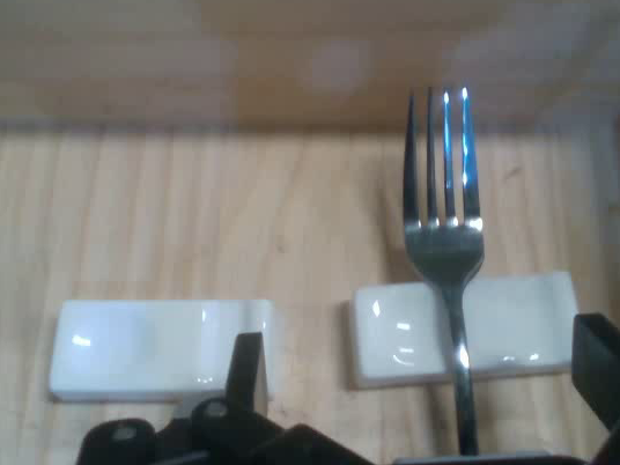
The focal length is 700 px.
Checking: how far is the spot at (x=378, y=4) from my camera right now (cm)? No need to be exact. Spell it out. Twenty-one centimetres
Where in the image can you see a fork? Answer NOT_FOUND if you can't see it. (x=445, y=251)
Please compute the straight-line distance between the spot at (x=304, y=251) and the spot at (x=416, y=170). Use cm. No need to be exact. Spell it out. Five centimetres
